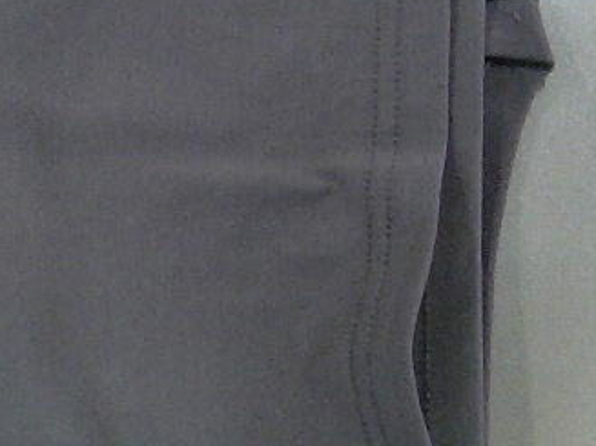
Q1. How far into the scene is the surface at <487, 272>, counting from the camera? Measure in centimeters. Return JSON.
A1. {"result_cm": 24.4}

Q2. Q: distance between the surface at <487, 272> and the surface at <472, 137>? Measure in centimeters. Return JSON.
A2. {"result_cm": 3.8}

Q3. Camera distance of the surface at <472, 137>? Measure in centimeters. Return JSON.
A3. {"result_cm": 24.1}

Q4. how far is the surface at <370, 66> from the surface at <199, 19> in real life
Measure in centimeters. Return JSON.
A4. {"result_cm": 5.4}

Q5. Are the camera and the surface at <553, 314> separated by more than 11 cm? Return JSON.
A5. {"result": true}

